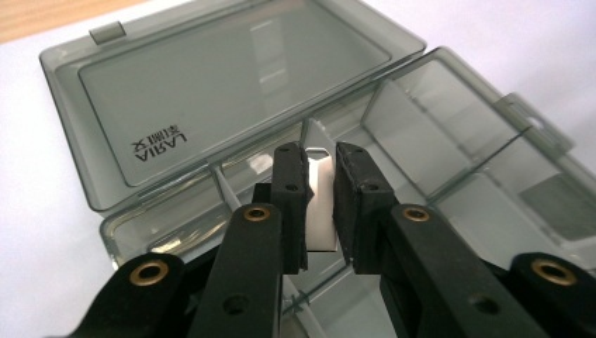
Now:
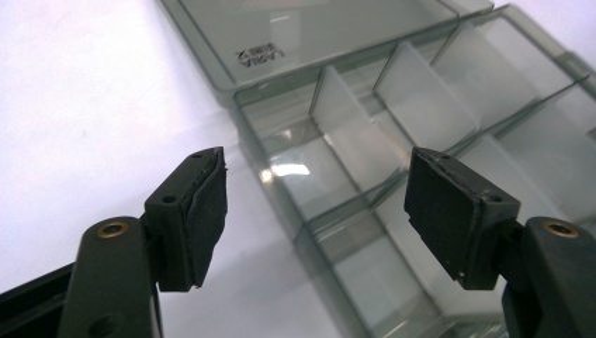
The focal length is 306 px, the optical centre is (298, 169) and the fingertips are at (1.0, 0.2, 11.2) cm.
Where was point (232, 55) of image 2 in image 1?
[129, 146]
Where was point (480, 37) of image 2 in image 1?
[406, 92]
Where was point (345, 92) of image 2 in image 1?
[228, 190]
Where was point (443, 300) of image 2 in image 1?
out of view
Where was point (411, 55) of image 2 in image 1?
[319, 132]
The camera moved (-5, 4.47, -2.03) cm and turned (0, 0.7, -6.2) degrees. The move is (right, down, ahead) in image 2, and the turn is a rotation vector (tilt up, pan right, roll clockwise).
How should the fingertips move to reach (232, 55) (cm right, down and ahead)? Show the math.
In image 1: (129, 146)
Lens distortion: small
Without the rotation = (129, 146) rotated by (0, -0.7, 6.2) degrees = (128, 127)
Shift in x = 128 − 232 = -104 px
Pixels from centre = 128 − 298 = -170 px
Depth = (focal length × move right − pixels from centre × move ahead) / shift = (306 × (-5) − (-170) × (-2.03)) / (-104) = (-1530 − 345.1) / (-104) = -1875.1 / (-104) = 18.0 cm
Right of the camera = (x − centre x) × depth / focal length = (232 − 298) × 18.0 / 306 = -3.9 cm
Down from the camera = (y − centre y) × depth / focal length = (55 − 169) × 18.0 / 306 = -6.7 cm
From the fingertips = (right, down, depth) − fingertips = (-3.9, -6.7, 18.0) − (1.0, 0.2, 11.2) = (-4.9, -6.9, 6.8) cm
If I closed now, would that point be between the fingertips? no
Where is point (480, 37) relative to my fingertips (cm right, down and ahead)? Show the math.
In image 1: (406, 92)
Lens distortion: small
Without the rotation = (406, 92) rotated by (0, -0.7, 6.2) degrees = (409, 104)
Shift in x = 409 − 480 = -71 px
Pixels from centre = 409 − 298 = 111 px
Depth = (focal length × move right − pixels from centre × move ahead) / shift = (306 × (-5) − 111 × (-2.03)) / (-71) = (-1530 − (-225.33)) / (-71) = -1304.67 / (-71) = 18.4 cm
Right of the camera ≈ 11.1 cm
Down from the camera ≈ -8.0 cm
From the fingertips = (right, down, depth) − fingertips = (11.1, -8.0, 18.4) − (1.0, 0.2, 11.2) = (10.1, -8.2, 7.2) cm
If I closed now, would that point be between the fingertips? no
